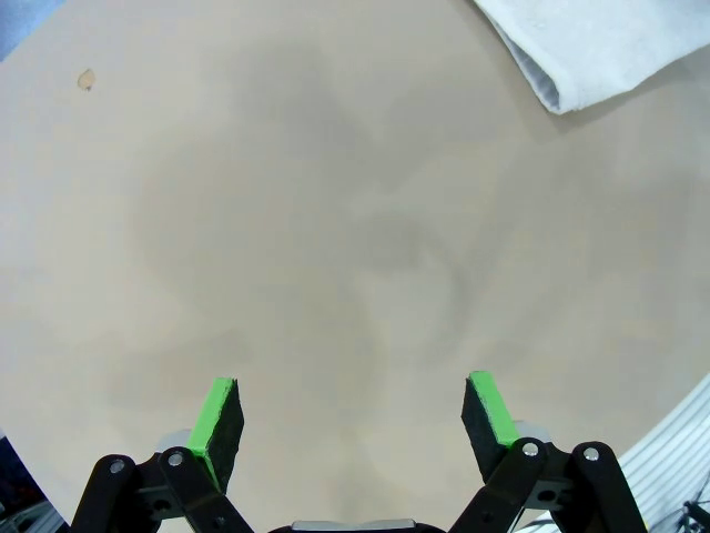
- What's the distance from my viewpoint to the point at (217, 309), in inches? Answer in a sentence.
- The point at (217, 309) appears at a camera distance of 9.9 in.
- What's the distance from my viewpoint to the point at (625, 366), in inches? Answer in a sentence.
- The point at (625, 366) appears at a camera distance of 10.6 in.
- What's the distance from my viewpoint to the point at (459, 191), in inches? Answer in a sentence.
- The point at (459, 191) appears at a camera distance of 9.9 in.
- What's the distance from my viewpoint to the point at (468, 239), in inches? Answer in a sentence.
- The point at (468, 239) appears at a camera distance of 10.0 in.
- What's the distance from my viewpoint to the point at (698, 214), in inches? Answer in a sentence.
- The point at (698, 214) appears at a camera distance of 10.4 in.
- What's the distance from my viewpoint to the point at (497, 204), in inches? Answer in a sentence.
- The point at (497, 204) appears at a camera distance of 10.0 in.
